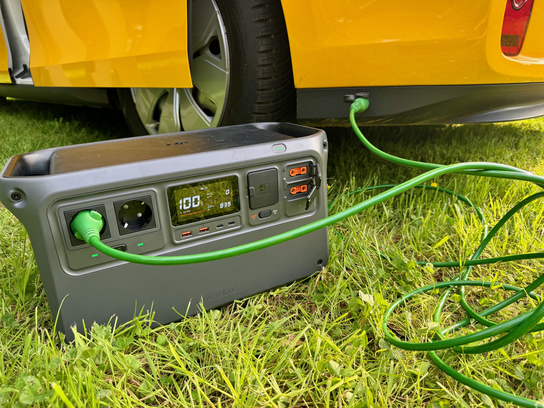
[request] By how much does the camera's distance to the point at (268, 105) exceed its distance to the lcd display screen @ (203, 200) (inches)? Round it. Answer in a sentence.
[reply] The distance from the camera to the point at (268, 105) exceeds that to the lcd display screen @ (203, 200) by 11 in.
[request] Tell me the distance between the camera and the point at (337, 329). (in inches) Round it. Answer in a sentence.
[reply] The camera's distance to the point at (337, 329) comes out to 25 in.
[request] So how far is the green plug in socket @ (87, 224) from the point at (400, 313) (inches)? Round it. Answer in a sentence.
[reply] The estimated distance from the point at (400, 313) to the green plug in socket @ (87, 224) is 18 in.
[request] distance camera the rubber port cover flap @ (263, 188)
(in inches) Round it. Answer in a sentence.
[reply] The distance between the lens and the rubber port cover flap @ (263, 188) is 26 in.
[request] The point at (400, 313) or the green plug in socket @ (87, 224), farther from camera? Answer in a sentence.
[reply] Of the point at (400, 313) and the green plug in socket @ (87, 224), the one with the larger depth is the point at (400, 313).
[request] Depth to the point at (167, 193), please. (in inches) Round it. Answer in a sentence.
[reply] The point at (167, 193) has a depth from the camera of 24 in.
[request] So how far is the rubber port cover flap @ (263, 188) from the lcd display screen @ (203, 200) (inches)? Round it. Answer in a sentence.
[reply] The 3D distance between the rubber port cover flap @ (263, 188) and the lcd display screen @ (203, 200) comes to 4 in.
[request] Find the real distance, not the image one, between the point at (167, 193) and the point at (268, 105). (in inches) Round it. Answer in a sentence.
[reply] The point at (167, 193) and the point at (268, 105) are 15 in apart.
